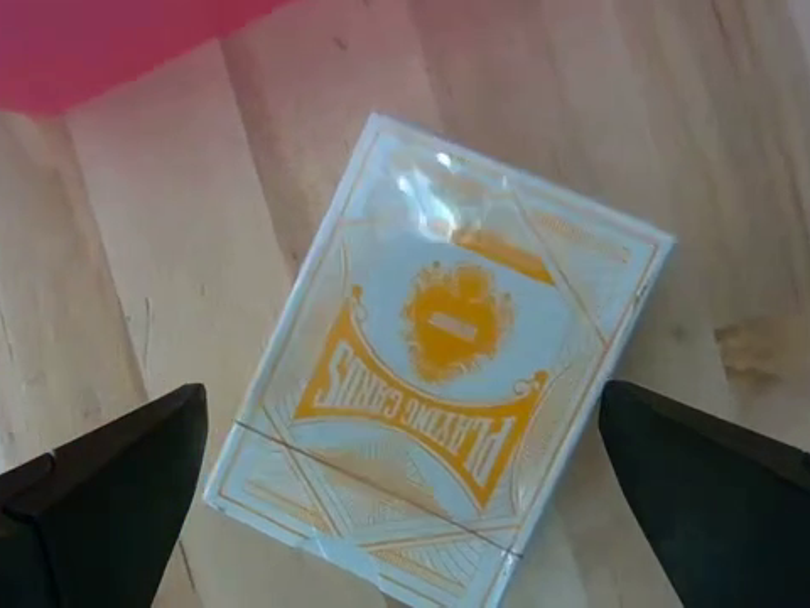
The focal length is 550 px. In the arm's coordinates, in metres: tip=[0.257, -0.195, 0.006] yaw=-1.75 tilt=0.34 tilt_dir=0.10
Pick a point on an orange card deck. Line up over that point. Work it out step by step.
Orange card deck: pixel (441, 338)
Going straight down, the gripper lands at: (408, 397)
Gap right in the picture ≈ 0.007 m
Gap up in the picture ≈ 0.012 m
Picture right, in the arm's axes = (cos(yaw), sin(yaw)) = (cos(-1.75), sin(-1.75)) = (-0.178, -0.984)
Picture up, in the arm's axes = (-sin(yaw), cos(yaw)) = (0.984, -0.178)
Move = gap right * picture right + gap up * picture up = 0.007 * (-0.178, -0.984) + 0.012 * (0.984, -0.178) = (0.011, -0.009) m
Target = tip + move = (0.257, -0.195) + (0.011, -0.009) = (0.268, -0.204) m
Distance to move = sqrt(0.011^2 + (-0.009)^2) = 0.014 m
Already lined up (within 0.02 m)? 0.014 < 0.02, so yes
